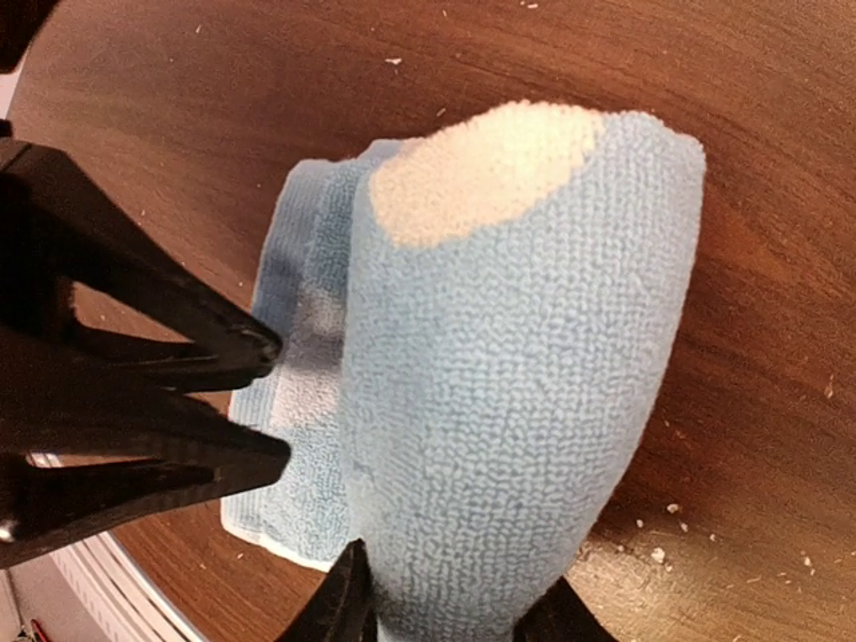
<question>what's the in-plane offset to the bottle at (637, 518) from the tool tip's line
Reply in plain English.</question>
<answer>There isn't a bottle in this view.</answer>
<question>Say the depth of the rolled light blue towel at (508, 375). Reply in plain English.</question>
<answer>In this image, the depth of the rolled light blue towel at (508, 375) is roughly 5.8 centimeters.</answer>
